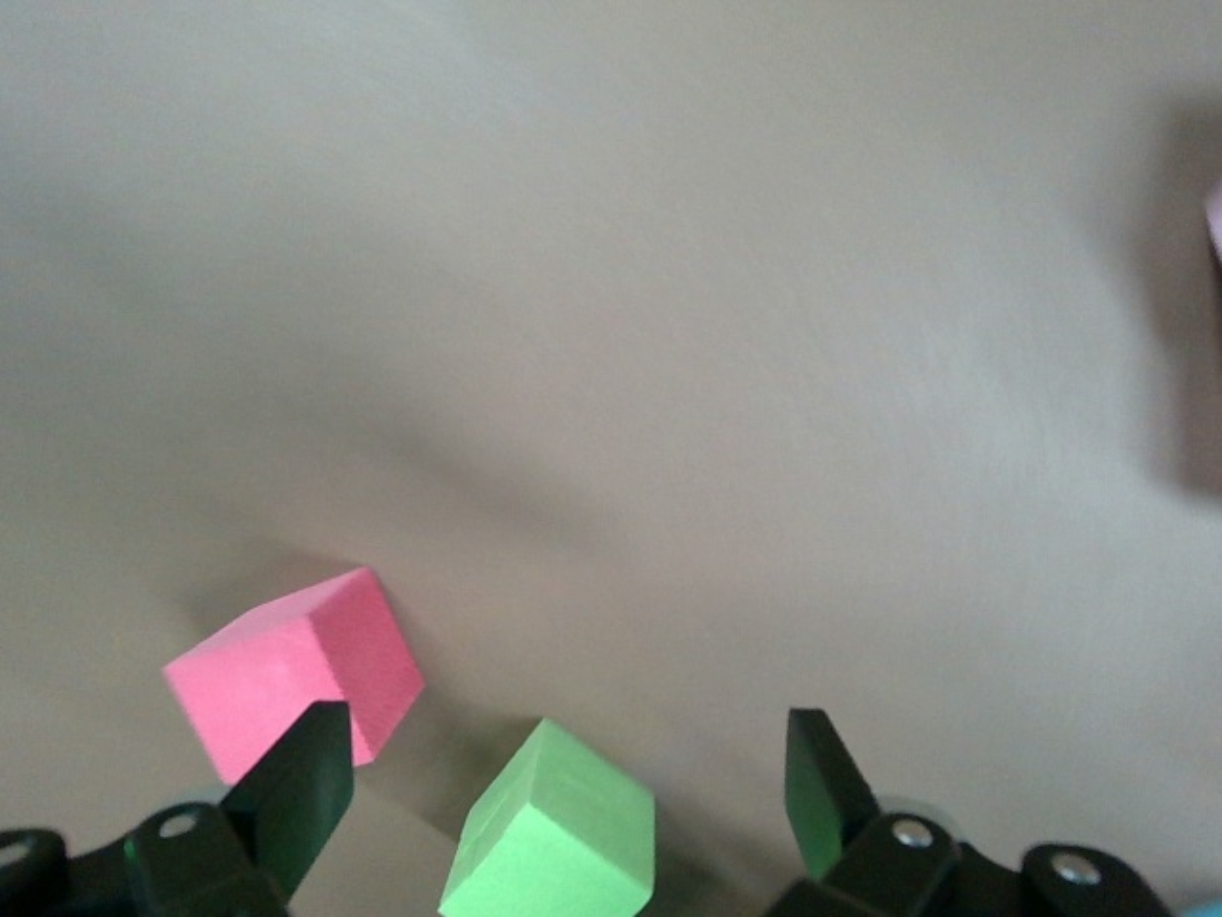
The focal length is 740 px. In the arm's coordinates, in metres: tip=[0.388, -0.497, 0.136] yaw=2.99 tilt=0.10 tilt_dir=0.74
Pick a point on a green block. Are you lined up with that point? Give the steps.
Green block: pixel (558, 839)
Spot straight below the gripper: (613, 560)
Offset right in the picture ≈ -0.018 m
Offset up in the picture ≈ -0.085 m
Picture right, in the arm's axes = (cos(yaw), sin(yaw)) = (cos(2.99), sin(2.99)) = (-0.989, 0.151)
Picture up, in the arm's axes = (-sin(yaw), cos(yaw)) = (-0.151, -0.989)
Move = offset right × picture right + offset up × picture up = -0.018 × (-0.989, 0.151) + (-0.085) × (-0.151, -0.989) = (0.031, 0.081) m
New position = tip + move = (0.388, -0.497) + (0.031, 0.081) = (0.419, -0.416) m
Distance to move = √(0.031² + 0.081²) = 0.087 m
Lined up (within 0.02 m)? 0.087 ≥ 0.02, so no
